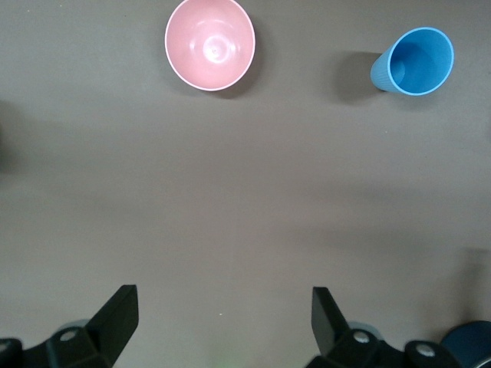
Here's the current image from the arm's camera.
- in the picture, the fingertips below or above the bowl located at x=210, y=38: below
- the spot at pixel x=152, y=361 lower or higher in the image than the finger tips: lower
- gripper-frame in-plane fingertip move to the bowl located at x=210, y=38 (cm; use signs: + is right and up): -5, 26
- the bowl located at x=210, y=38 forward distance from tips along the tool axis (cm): 35
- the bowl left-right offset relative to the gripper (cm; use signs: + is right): -5
